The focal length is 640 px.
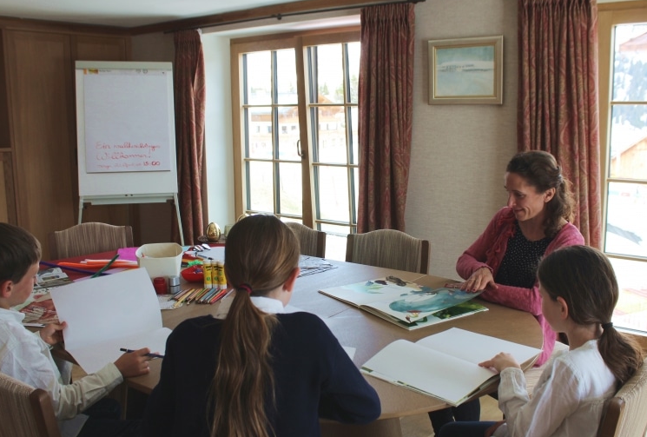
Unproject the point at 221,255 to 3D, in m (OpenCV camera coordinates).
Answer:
(-0.46, 0.17, 2.84)

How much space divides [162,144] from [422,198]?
2.18m

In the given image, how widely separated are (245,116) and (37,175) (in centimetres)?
178

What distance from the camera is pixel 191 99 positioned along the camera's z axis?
16.7 feet

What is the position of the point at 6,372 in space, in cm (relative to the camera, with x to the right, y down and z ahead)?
(-77, 37, 155)

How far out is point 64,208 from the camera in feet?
18.0

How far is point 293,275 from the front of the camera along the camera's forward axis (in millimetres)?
1358

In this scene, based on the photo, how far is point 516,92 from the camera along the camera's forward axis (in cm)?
360

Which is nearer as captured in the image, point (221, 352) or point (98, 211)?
point (221, 352)

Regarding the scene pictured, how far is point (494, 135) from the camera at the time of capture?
3721 millimetres

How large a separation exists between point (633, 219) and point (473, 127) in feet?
3.34

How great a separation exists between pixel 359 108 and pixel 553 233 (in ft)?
6.70

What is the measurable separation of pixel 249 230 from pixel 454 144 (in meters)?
2.79

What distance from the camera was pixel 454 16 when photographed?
12.3ft

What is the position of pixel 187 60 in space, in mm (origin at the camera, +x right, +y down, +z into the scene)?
(-1097, -1271, 5129)

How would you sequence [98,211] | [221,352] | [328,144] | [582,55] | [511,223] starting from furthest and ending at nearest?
[98,211] → [328,144] → [582,55] → [511,223] → [221,352]

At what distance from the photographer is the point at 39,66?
5.20 m

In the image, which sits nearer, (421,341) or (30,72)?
(421,341)

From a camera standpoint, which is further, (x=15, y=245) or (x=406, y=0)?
(x=406, y=0)

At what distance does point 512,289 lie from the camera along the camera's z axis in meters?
2.19

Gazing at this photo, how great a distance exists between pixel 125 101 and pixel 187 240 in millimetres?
1212

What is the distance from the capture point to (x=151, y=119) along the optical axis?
16.4ft

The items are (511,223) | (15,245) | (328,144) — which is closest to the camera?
(15,245)
